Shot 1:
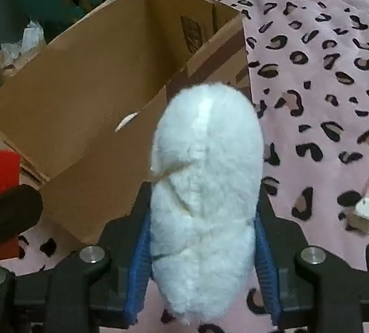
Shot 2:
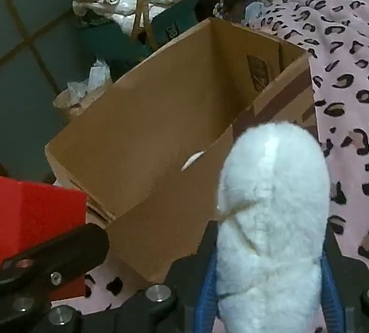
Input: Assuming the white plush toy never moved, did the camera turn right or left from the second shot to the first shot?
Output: right
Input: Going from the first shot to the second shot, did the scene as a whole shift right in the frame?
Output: yes
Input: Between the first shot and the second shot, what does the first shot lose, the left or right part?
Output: left
